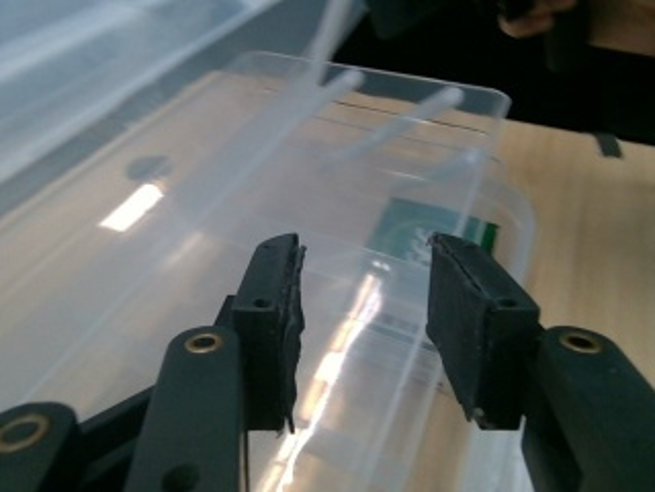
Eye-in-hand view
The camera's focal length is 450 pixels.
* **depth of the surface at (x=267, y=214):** 0.429 m
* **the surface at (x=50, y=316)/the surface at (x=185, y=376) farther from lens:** the surface at (x=50, y=316)
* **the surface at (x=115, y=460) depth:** 0.062 m
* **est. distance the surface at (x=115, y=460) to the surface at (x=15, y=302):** 0.374 m
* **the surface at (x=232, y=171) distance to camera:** 0.482 m
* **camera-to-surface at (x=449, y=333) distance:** 0.092 m
